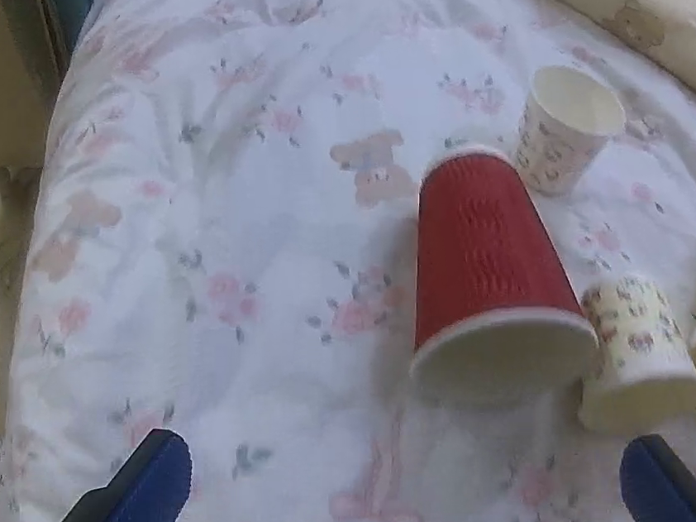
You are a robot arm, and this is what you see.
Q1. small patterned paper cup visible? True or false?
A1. true

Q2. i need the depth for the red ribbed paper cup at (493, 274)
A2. The red ribbed paper cup at (493, 274) lies at roughly 8.4 inches from the camera.

